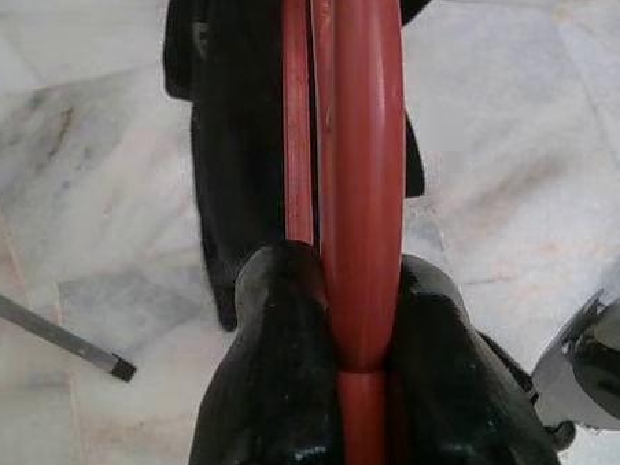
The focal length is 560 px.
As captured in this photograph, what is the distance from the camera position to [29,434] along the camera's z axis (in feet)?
2.314

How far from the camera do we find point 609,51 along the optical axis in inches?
39.01

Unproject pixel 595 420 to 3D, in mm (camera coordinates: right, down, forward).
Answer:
(228, 150, 453)

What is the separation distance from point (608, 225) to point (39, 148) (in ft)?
2.933

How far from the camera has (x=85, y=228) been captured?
2.614 feet

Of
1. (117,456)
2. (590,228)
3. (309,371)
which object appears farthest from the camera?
(590,228)

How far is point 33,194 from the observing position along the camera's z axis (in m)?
0.808

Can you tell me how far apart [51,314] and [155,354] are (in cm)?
15.6

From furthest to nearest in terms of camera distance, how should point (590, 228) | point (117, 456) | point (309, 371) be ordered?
point (590, 228) → point (117, 456) → point (309, 371)

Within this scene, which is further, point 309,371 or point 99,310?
point 99,310

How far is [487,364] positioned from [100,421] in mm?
753

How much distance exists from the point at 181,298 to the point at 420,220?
36.9 cm

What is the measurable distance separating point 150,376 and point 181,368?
4.3cm

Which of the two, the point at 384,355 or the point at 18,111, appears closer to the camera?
the point at 384,355

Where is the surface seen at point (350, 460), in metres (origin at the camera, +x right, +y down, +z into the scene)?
(0.005, 0.027, 0.066)

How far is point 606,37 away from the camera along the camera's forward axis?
998mm

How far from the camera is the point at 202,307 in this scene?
77.4 centimetres

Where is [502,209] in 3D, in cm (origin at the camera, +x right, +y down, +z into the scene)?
(29.9, -3.6, 87.3)

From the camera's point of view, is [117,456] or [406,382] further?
[117,456]

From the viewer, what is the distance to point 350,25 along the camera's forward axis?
2.52 inches

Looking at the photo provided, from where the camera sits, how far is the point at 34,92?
0.855 metres

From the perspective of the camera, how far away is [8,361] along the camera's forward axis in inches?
28.75

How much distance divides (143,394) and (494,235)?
55.8 cm
